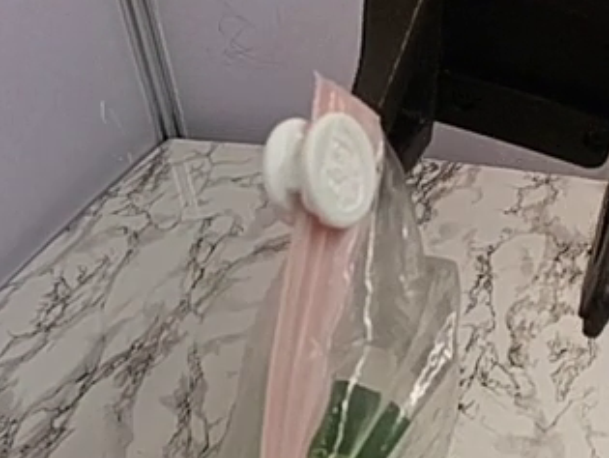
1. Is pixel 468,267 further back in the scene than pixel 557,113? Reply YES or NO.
YES
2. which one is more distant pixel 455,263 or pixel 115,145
pixel 115,145
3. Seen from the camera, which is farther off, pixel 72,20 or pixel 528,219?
pixel 72,20
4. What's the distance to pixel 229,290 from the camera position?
62.2 cm
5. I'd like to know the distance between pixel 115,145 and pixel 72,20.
18.6 cm
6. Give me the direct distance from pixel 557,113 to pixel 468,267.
44.8 cm
